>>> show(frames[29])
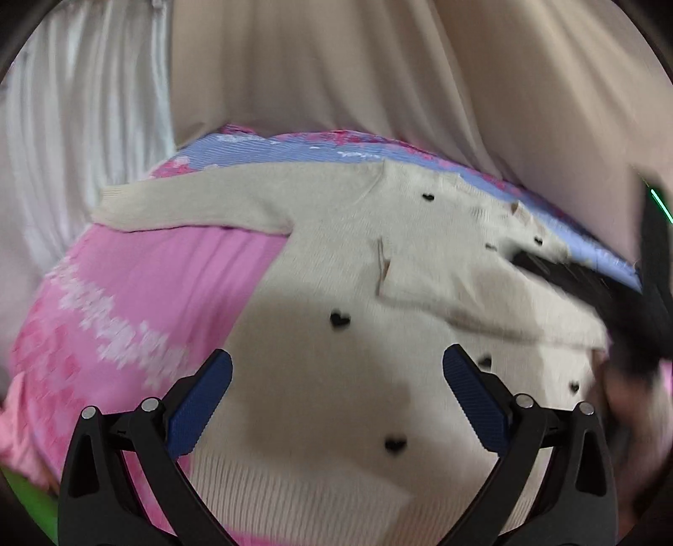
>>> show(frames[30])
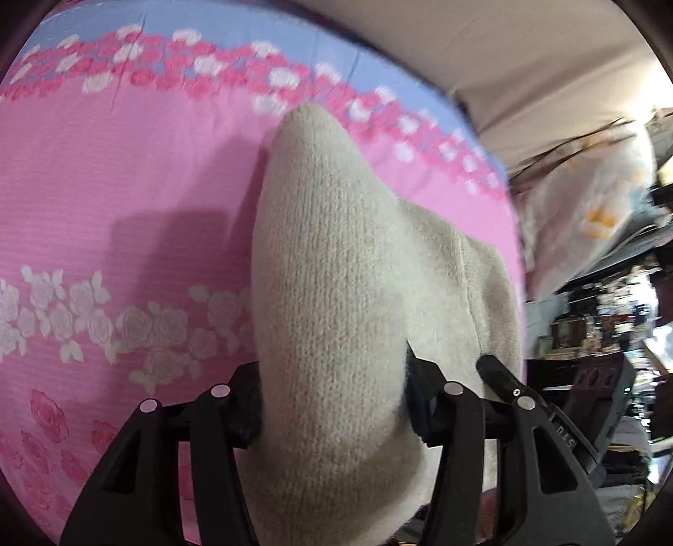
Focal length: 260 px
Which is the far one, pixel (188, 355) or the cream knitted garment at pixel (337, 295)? Pixel (188, 355).
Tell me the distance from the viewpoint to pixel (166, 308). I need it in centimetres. ~14.7 cm.
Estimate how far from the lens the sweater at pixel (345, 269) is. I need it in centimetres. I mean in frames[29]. ~30.4 cm.
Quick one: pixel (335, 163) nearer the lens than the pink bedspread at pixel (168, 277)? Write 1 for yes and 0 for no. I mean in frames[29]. 0
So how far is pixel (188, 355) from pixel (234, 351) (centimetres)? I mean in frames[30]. ~3.5 cm.
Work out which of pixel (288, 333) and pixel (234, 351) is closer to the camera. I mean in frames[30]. Pixel (288, 333).
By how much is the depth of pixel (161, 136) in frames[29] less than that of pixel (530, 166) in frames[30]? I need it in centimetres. 10.5 cm.
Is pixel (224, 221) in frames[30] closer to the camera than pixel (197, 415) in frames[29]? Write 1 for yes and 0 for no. 0
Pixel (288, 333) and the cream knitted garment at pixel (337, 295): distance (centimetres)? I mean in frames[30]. ~2.2 cm.
